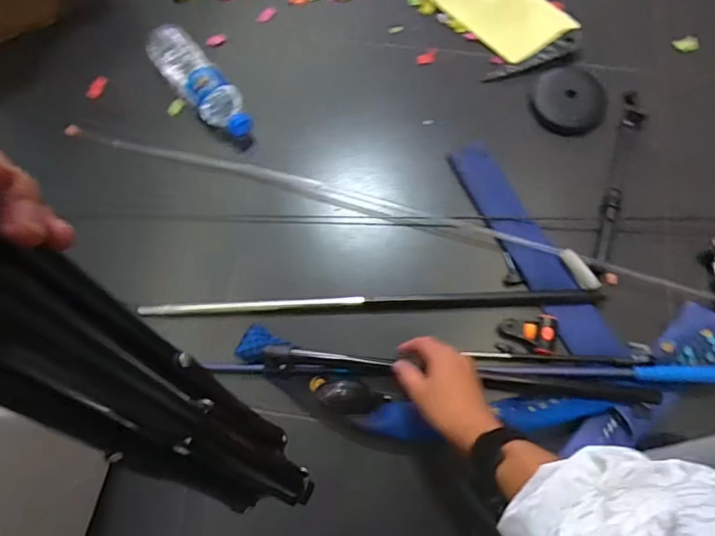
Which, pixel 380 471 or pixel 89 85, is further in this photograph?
pixel 89 85

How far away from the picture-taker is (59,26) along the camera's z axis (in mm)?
782

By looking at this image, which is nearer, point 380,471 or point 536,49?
point 380,471

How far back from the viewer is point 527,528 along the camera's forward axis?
32.3 cm

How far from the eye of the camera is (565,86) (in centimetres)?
73.5

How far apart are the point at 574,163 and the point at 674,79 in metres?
0.25

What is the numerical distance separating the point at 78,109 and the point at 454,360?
67.1 centimetres

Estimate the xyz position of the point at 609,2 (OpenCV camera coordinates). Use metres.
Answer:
(0.410, -0.433, 0.804)

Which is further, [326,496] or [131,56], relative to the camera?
[131,56]

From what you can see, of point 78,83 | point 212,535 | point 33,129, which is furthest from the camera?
point 78,83

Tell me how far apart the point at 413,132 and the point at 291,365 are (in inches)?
15.71

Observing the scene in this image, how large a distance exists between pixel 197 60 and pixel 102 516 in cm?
63.5

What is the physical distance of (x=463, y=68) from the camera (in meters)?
0.77

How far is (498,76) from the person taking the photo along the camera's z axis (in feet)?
2.46

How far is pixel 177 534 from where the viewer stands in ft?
1.94

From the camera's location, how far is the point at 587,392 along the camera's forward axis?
61.4 centimetres

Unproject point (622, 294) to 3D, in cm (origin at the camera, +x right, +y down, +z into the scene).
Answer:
(38.7, 3.9, 72.2)

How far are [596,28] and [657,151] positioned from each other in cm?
24.0

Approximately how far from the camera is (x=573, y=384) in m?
0.62

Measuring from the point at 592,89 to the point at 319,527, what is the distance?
71.2 cm

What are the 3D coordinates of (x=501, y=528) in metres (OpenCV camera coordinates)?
(0.099, 0.180, 0.341)

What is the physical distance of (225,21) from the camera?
0.83m

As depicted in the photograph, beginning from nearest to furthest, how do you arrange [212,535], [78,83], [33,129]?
[212,535] → [33,129] → [78,83]
